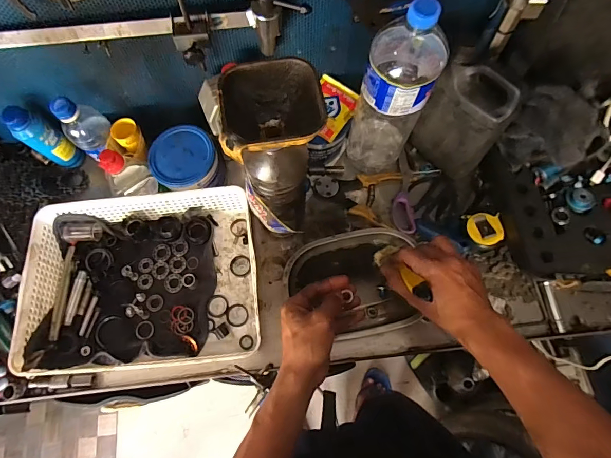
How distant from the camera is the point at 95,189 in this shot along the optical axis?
25.40 inches

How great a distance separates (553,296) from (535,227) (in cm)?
10.6

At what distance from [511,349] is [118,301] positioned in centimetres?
53.8

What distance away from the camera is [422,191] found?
64.3cm

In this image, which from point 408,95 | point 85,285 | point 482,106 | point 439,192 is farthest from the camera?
point 439,192

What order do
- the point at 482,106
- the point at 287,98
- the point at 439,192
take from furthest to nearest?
the point at 439,192 → the point at 482,106 → the point at 287,98

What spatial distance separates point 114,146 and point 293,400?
462 millimetres

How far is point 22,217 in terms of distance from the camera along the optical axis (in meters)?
0.58

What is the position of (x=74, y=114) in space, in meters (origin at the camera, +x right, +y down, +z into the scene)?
(-0.333, -0.166, 0.511)

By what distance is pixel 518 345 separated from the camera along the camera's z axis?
441 millimetres

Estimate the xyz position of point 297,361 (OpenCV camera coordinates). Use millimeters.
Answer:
(-10, 150, 427)

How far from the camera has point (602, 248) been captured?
0.55m

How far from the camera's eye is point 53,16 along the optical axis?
1.328 ft

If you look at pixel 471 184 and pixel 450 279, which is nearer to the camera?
pixel 450 279

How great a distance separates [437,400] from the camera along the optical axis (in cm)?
126.3

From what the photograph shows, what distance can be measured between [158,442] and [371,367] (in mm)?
776

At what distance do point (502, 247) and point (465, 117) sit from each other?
0.688ft

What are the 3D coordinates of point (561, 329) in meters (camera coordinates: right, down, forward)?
(0.364, 0.143, 0.565)

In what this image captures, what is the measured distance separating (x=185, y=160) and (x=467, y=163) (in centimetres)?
43.2

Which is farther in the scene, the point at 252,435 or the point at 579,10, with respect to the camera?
the point at 579,10

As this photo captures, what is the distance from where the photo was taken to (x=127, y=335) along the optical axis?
0.55 meters

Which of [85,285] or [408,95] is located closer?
[408,95]

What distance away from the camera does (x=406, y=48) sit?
1.415 ft
